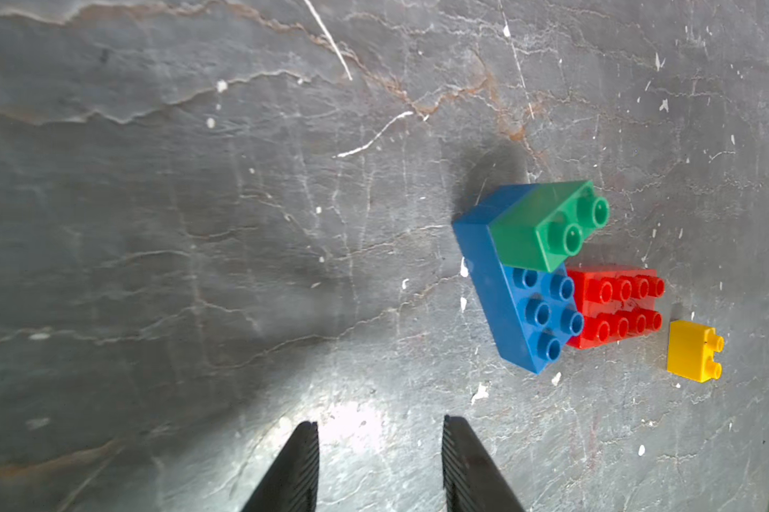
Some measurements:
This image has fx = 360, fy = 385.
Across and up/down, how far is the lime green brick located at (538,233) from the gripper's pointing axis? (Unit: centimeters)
right by 4.8 cm / up by 4.1 cm
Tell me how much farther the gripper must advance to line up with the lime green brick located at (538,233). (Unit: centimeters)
approx. 3.6 cm
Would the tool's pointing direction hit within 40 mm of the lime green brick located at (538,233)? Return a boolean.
false
